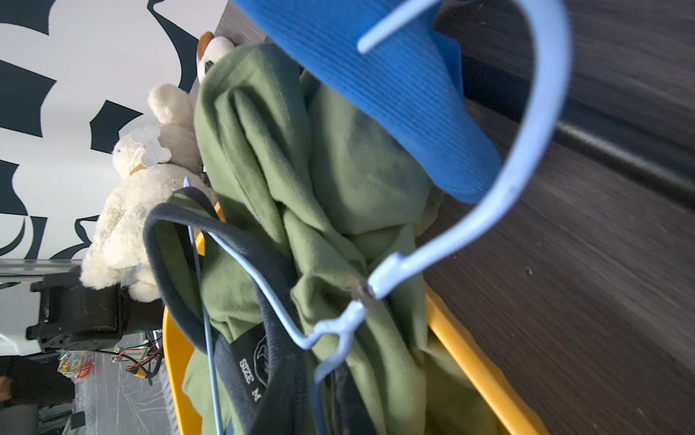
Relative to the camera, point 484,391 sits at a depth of 113 mm.
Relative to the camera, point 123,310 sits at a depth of 327 mm.
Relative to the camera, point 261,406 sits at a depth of 73 mm.
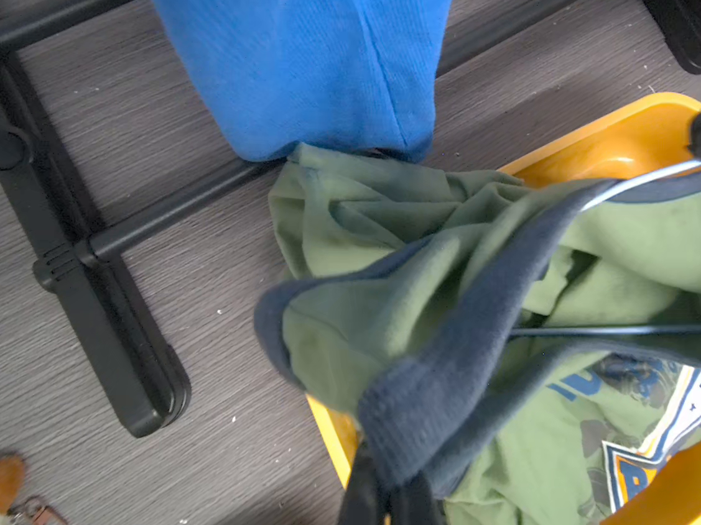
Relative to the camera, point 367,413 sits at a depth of 86 mm.
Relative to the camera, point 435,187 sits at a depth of 249 mm.
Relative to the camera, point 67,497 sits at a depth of 302 mm.
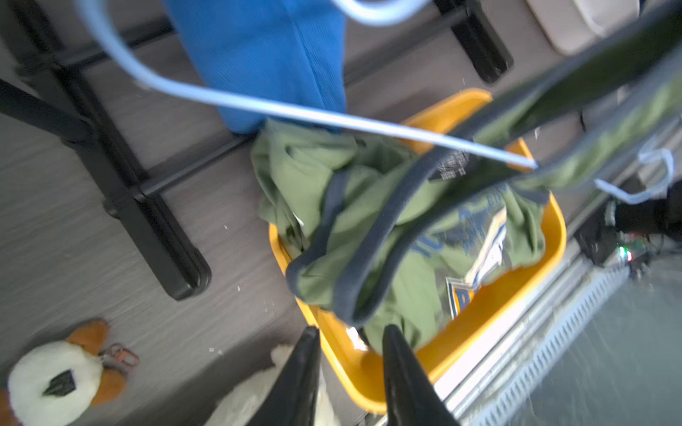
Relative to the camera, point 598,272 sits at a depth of 417 mm.
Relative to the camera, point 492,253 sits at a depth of 261 mm.
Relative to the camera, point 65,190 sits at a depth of 262 mm.
